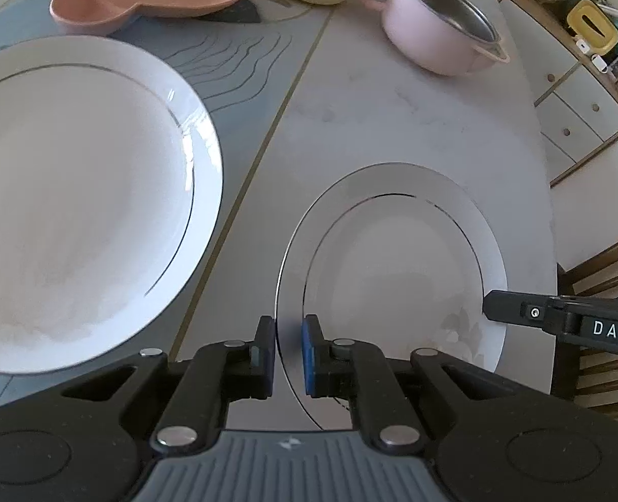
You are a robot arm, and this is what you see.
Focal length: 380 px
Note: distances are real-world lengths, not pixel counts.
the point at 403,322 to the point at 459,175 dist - 181 mm.
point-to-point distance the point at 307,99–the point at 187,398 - 258 mm.
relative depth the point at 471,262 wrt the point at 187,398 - 137 mm.
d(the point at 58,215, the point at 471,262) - 234 mm.
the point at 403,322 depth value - 188 mm.
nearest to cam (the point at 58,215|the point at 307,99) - The point at 58,215.
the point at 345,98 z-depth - 296 mm.
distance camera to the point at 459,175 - 312 mm.
